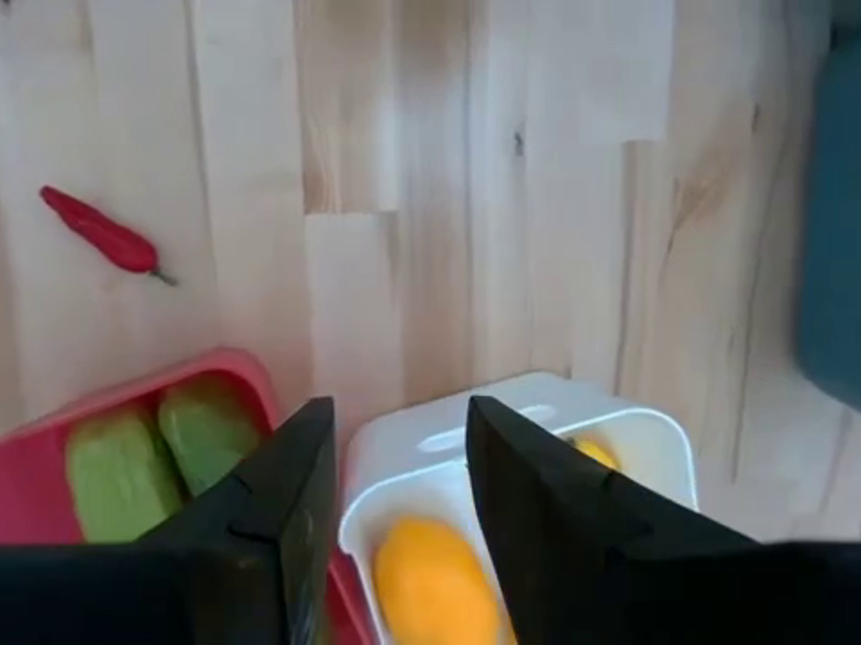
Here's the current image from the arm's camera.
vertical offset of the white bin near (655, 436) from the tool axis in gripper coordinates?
Down by 6.7 centimeters.
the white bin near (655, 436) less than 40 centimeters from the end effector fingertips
Yes.
